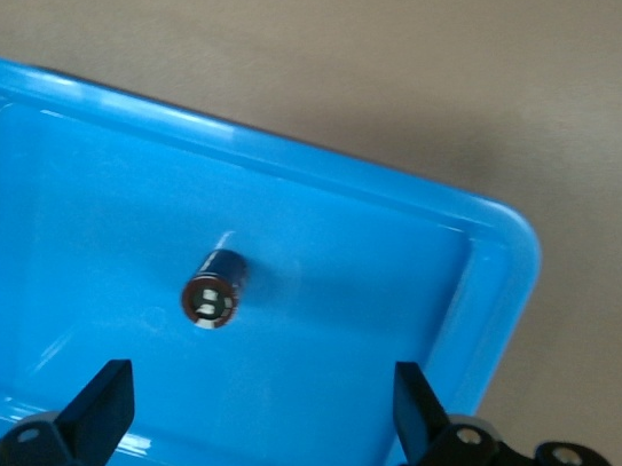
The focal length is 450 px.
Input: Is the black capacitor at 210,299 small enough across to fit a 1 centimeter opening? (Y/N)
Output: N
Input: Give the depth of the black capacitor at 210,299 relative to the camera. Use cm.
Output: Approximately 22.6 centimeters.
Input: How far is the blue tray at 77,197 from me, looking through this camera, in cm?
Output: Looks like 25.9 centimeters.
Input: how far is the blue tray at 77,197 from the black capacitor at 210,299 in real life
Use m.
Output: I'd say 0.105 meters.
